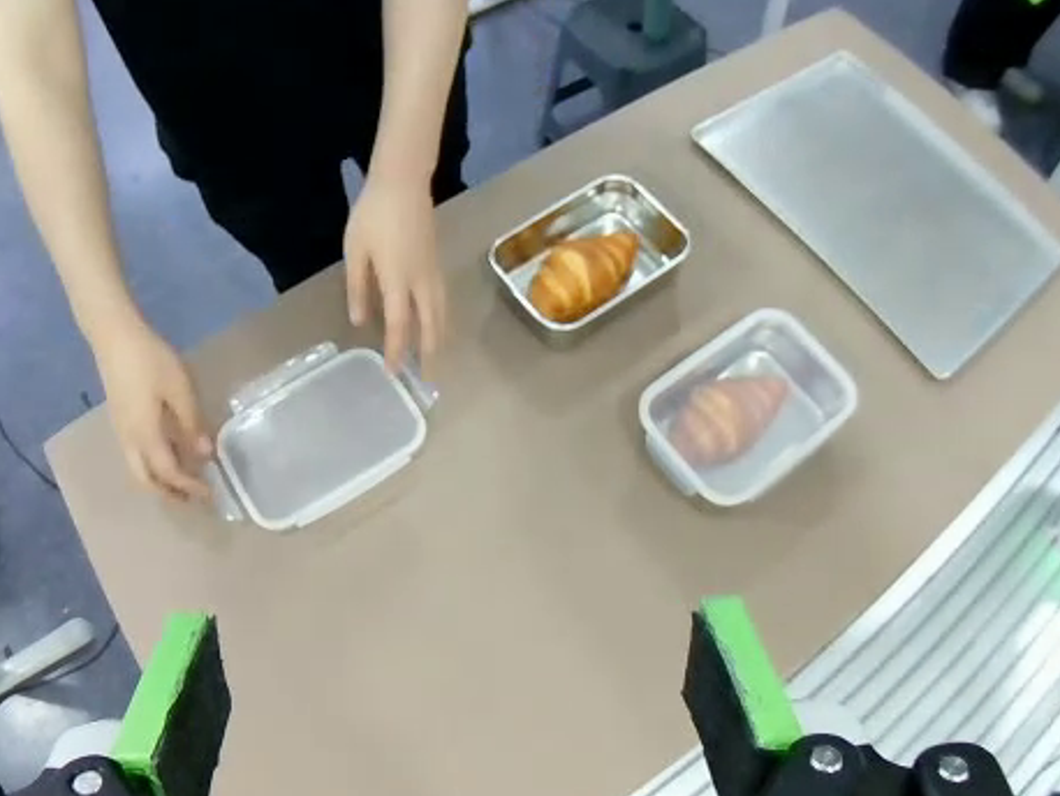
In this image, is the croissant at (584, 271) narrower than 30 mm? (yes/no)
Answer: No.
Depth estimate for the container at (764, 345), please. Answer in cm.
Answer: Around 78.5 cm.
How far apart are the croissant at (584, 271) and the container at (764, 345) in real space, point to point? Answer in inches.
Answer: Around 7.6 in.
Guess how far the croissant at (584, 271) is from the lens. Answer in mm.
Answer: Around 804 mm.
